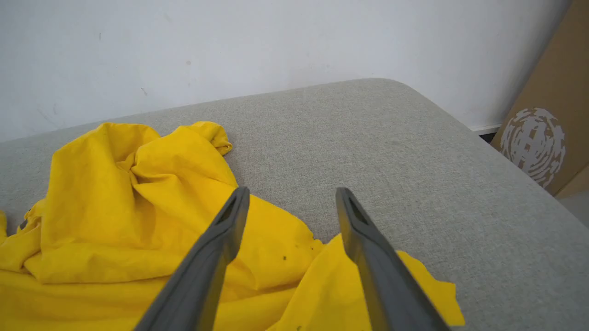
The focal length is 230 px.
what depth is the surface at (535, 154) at 58.2 cm
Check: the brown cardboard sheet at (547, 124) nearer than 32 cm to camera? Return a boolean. false
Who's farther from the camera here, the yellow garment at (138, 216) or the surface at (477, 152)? the surface at (477, 152)
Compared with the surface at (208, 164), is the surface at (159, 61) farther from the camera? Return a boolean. true
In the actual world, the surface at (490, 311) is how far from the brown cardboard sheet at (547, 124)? 66.8 cm
